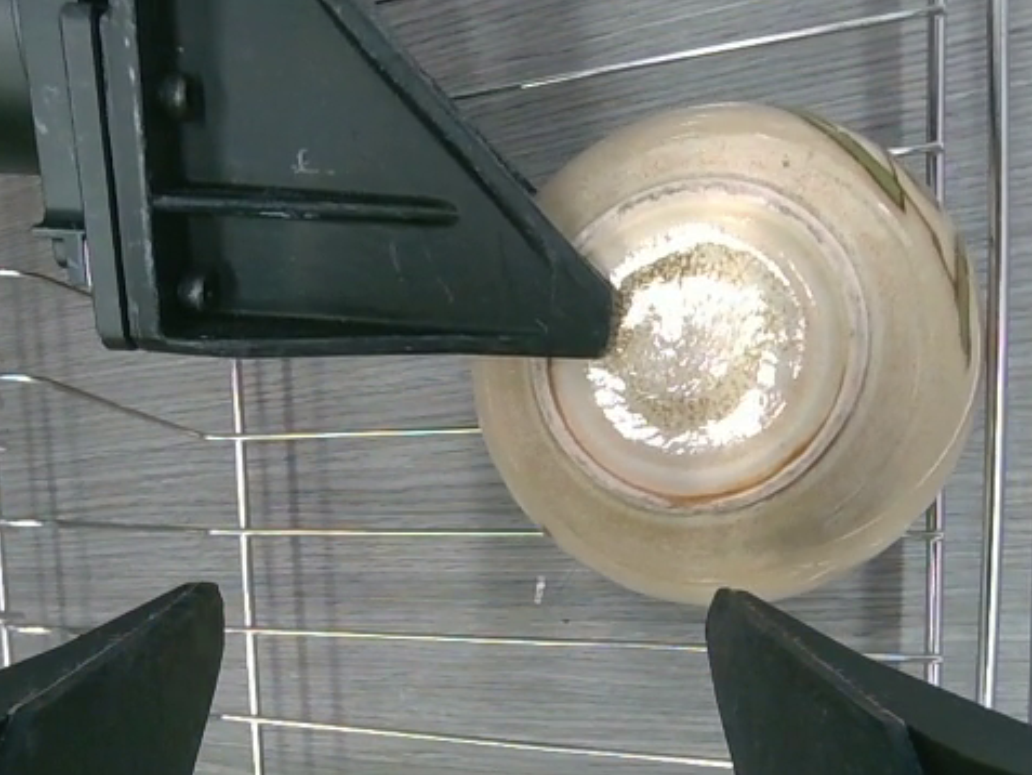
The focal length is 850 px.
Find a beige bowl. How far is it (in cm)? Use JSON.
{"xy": [771, 418], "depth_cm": 15.4}
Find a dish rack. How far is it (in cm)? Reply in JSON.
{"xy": [55, 479], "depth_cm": 32.7}
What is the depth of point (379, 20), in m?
0.135
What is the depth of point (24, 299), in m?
0.324
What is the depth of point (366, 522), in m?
0.281
